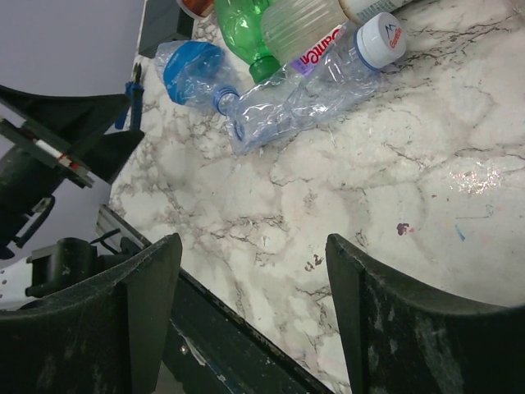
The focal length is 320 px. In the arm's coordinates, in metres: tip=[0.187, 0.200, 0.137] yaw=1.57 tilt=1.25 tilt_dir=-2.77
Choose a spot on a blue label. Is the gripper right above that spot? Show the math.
Blue label: at (192, 49)
Where the gripper would land: (387, 249)
Offset right in the image: about -0.222 m
Offset up in the image: about 0.273 m
Image right, in the arm's axes = (cos(yaw), sin(yaw)) = (cos(1.57), sin(1.57)) = (0.001, 1.000)
Image up, in the arm's axes = (-sin(yaw), cos(yaw)) = (-1.000, 0.001)
Move = offset right * image right + offset up * image up = -0.222 * (0.001, 1.000) + 0.273 * (-1.000, 0.001) = (-0.273, -0.222) m
New position = tip + move = (0.187, 0.200) + (-0.273, -0.222) = (-0.086, -0.022) m
Length of the move = sqrt((-0.273)^2 + (-0.222)^2) = 0.352 m
Lined up (within 0.02 m)? 0.352 >= 0.02, so no
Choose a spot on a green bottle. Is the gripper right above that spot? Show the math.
Green bottle: at (239, 16)
Where the gripper would land: (387, 249)
Offset right in the image: about -0.094 m
Offset up in the image: about 0.226 m
Image right, in the arm's axes = (cos(yaw), sin(yaw)) = (cos(1.57), sin(1.57)) = (0.001, 1.000)
Image up, in the arm's axes = (-sin(yaw), cos(yaw)) = (-1.000, 0.001)
Move = offset right * image right + offset up * image up = -0.094 * (0.001, 1.000) + 0.226 * (-1.000, 0.001) = (-0.226, -0.094) m
New position = tip + move = (0.187, 0.200) + (-0.226, -0.094) = (-0.039, 0.106) m
Length of the move = sqrt((-0.226)^2 + (-0.094)^2) = 0.245 m
Lined up (within 0.02 m)? 0.245 >= 0.02, so no
